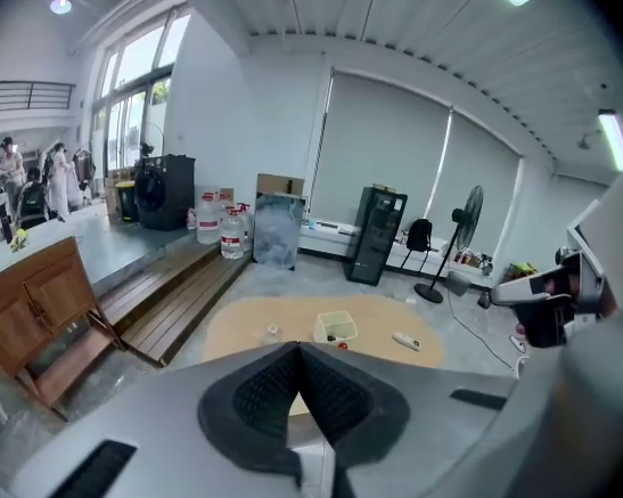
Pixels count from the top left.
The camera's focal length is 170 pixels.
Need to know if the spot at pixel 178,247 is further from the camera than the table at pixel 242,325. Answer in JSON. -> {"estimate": true}
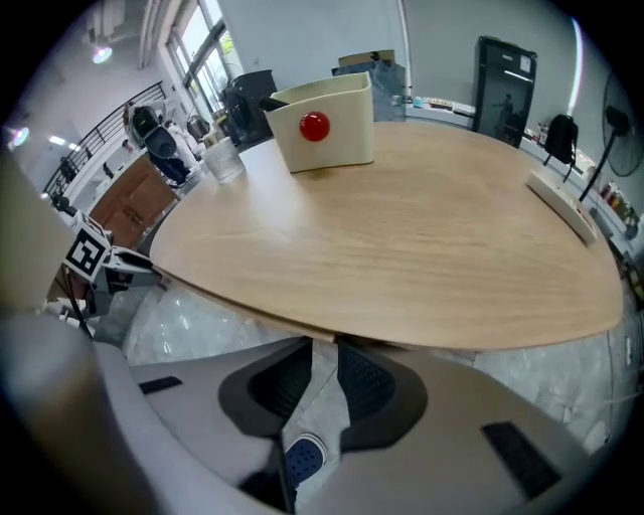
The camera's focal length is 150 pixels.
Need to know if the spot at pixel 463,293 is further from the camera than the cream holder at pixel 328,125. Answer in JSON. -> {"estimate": false}
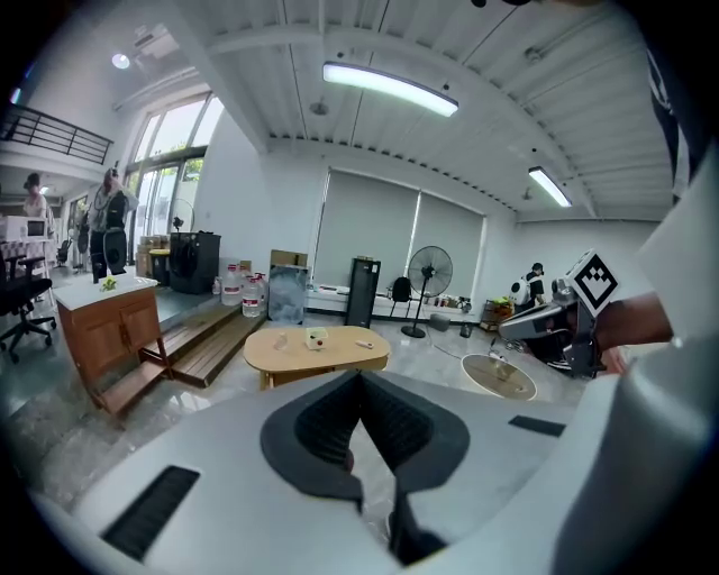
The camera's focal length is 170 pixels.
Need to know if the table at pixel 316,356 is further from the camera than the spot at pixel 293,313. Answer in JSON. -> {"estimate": false}
